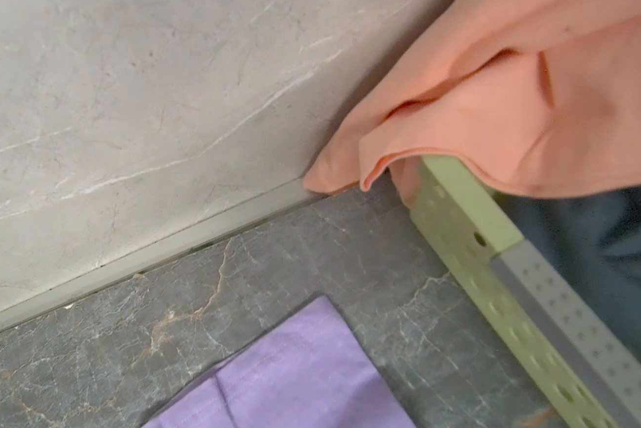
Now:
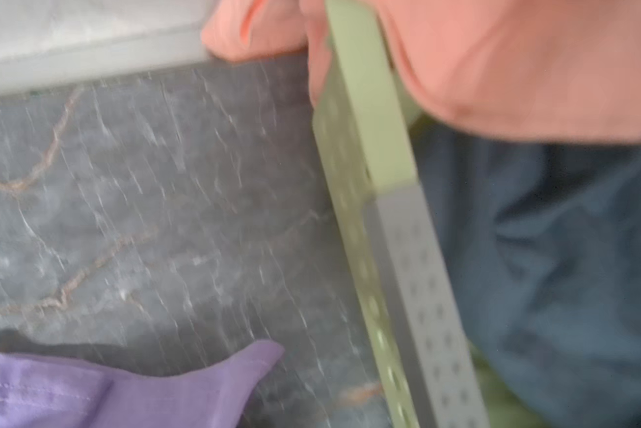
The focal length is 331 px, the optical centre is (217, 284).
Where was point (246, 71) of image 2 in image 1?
[345, 197]
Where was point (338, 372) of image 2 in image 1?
[503, 403]
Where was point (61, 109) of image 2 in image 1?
[220, 254]
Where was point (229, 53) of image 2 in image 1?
[330, 189]
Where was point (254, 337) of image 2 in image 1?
[413, 387]
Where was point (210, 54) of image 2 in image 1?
[313, 193]
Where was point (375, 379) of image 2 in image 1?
[543, 403]
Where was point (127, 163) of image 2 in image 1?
[275, 278]
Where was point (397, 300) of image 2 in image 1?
[542, 314]
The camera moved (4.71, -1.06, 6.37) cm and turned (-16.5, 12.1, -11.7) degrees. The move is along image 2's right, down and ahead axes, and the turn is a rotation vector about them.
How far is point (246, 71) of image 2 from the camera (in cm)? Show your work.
Same point in image 1: (345, 197)
Lens distortion: small, but non-square pixels can throw off triangulation
Depth by eye ≈ 17.4 cm
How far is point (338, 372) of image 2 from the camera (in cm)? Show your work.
Same point in image 1: (503, 403)
Lens distortion: small, but non-square pixels can throw off triangulation
Depth by eye ≈ 16.3 cm
